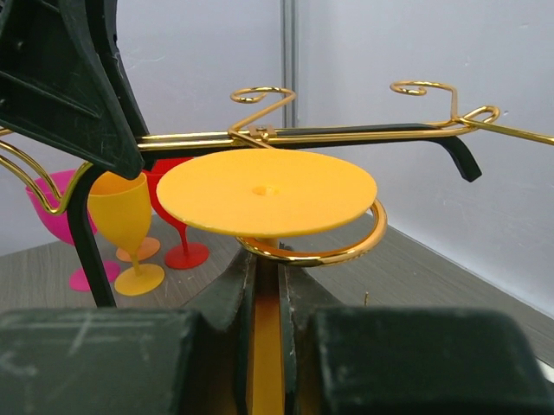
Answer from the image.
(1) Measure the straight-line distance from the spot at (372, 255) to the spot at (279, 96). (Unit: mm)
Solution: From the spot at (372, 255) to the spot at (279, 96) it is 462 mm.
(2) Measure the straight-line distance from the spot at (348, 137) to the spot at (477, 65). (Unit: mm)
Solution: From the spot at (348, 137) to the spot at (477, 65) it is 370 mm.
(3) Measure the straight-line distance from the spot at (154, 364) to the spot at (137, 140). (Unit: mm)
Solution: From the spot at (154, 364) to the spot at (137, 140) it is 191 mm.
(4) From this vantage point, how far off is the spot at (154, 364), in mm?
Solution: The spot at (154, 364) lies at roughly 32 mm from the camera.
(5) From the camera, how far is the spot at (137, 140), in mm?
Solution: Measured from the camera, the spot at (137, 140) is 201 mm away.
